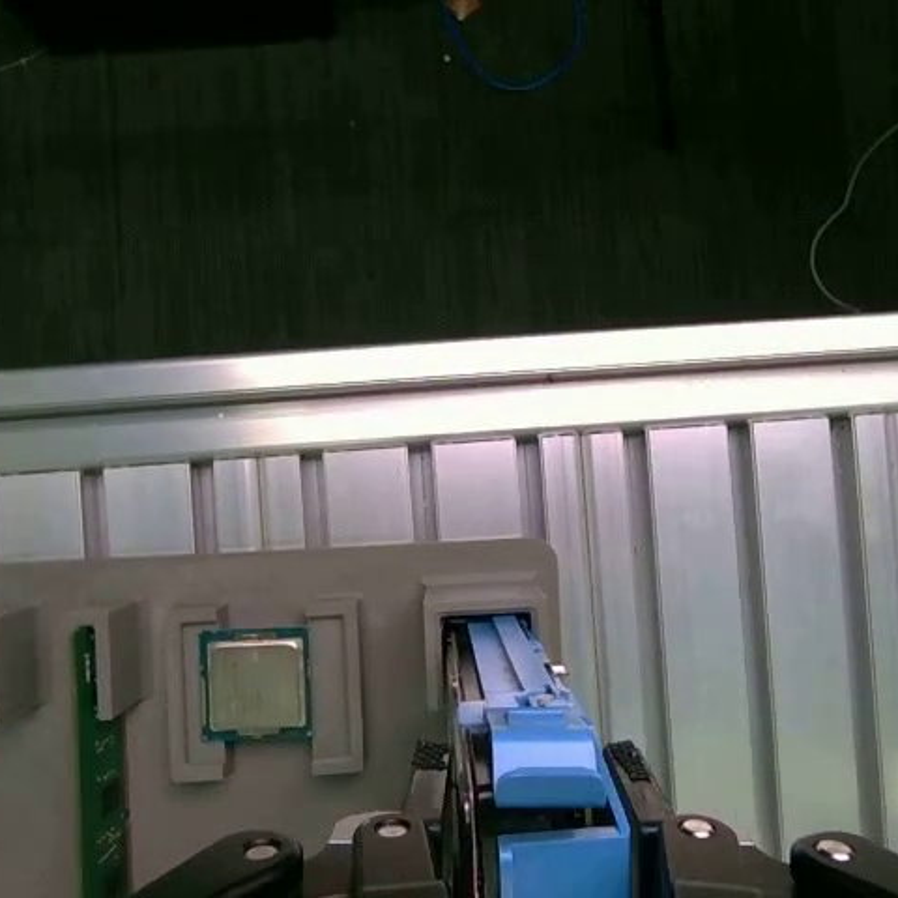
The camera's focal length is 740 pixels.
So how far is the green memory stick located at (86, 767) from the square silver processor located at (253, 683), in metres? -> 0.056 metres
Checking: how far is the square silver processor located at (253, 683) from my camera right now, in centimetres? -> 24.6 centimetres
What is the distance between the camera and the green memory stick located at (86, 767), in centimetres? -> 23.2 centimetres
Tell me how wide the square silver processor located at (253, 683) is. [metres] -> 0.035 metres
